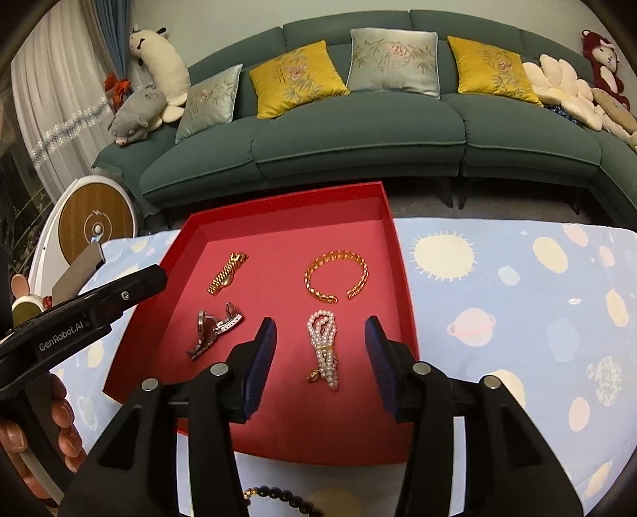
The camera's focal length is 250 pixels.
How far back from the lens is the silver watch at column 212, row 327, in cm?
About 20.3 cm.
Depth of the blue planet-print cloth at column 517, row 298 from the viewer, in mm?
Close to 160 mm.
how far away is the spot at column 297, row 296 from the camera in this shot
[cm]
22.1 cm.
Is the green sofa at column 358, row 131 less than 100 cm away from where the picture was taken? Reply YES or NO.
YES.
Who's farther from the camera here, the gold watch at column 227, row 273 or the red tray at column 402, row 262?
Probably the gold watch.
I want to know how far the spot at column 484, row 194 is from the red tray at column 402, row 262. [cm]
It's about 97.5 cm.
